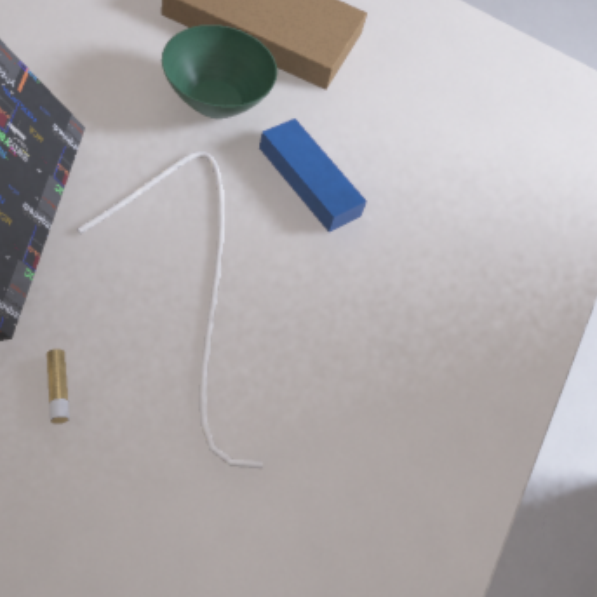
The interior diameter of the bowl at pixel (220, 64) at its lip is 8.2 centimeters.
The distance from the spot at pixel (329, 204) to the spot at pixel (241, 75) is 13.9 centimeters.
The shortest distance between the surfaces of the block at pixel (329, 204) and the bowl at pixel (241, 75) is 1.8 centimeters.
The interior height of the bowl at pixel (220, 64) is 3.5 centimeters.
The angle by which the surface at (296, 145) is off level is 0 degrees.
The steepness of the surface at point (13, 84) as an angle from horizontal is 53 degrees.
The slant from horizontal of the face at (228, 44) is 62 degrees.
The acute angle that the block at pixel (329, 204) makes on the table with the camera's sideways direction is 54 degrees.
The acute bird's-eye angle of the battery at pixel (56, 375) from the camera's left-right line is 79 degrees.
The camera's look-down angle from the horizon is 57 degrees.
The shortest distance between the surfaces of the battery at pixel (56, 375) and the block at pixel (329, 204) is 20.0 centimeters.
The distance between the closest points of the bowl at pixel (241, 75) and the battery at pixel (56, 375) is 20.1 centimeters.
